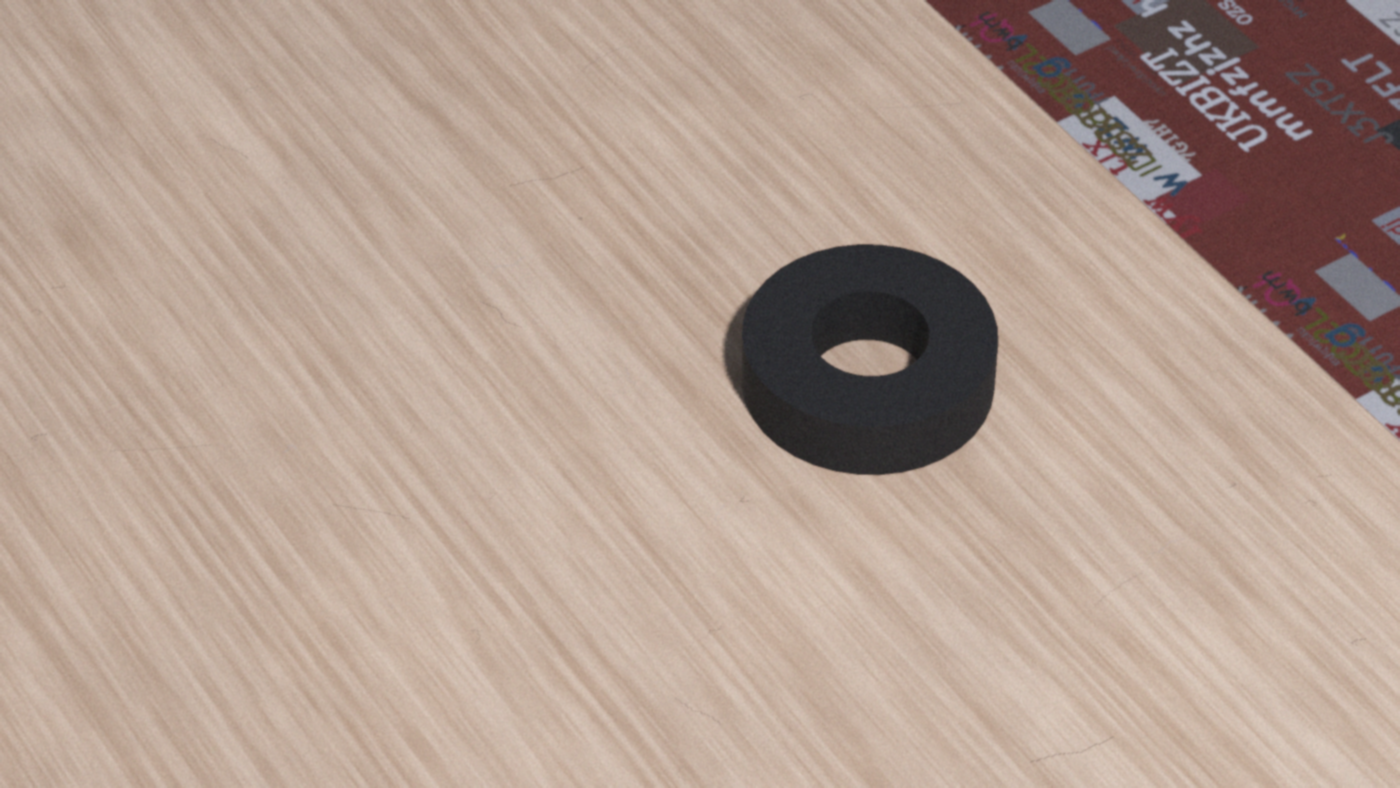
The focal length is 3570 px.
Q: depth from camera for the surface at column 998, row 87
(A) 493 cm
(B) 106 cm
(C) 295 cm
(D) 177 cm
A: B
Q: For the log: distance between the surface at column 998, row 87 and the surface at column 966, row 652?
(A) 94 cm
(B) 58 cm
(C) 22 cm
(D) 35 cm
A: C
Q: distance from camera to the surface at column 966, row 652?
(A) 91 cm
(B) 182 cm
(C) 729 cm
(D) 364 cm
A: A
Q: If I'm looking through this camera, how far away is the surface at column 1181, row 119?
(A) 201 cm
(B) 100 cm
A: A
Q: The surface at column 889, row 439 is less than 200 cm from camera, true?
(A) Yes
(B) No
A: A
